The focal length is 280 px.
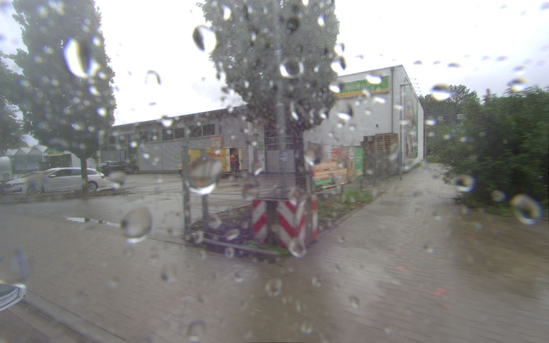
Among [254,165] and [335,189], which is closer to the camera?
[335,189]

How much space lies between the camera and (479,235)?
5.20m

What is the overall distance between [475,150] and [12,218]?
1319 centimetres

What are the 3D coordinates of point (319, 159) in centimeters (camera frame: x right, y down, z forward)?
(119, -44, 757)

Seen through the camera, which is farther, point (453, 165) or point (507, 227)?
point (453, 165)

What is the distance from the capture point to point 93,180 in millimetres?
16884

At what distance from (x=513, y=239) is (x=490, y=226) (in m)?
0.85

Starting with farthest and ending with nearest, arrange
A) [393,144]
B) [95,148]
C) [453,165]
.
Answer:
[393,144] → [95,148] → [453,165]

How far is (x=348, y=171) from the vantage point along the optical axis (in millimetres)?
9778

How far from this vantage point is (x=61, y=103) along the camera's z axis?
13.2m

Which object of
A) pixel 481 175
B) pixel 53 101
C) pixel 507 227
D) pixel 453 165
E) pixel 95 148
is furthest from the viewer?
pixel 95 148

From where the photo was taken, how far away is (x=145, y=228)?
6535mm

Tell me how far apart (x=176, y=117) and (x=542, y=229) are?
113ft

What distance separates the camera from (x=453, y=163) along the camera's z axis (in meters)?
8.61

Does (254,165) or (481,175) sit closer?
(481,175)

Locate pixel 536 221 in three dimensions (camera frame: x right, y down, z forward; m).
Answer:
(5.68, 0.93, 6.09)

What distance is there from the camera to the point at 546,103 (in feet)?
23.9

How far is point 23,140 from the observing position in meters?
22.7

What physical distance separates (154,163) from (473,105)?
3749 cm

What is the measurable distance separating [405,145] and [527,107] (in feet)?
52.5

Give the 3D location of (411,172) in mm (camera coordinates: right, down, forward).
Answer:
(10061, -309, 20598)

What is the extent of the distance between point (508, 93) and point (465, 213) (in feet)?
10.4

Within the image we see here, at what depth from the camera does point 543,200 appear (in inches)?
280
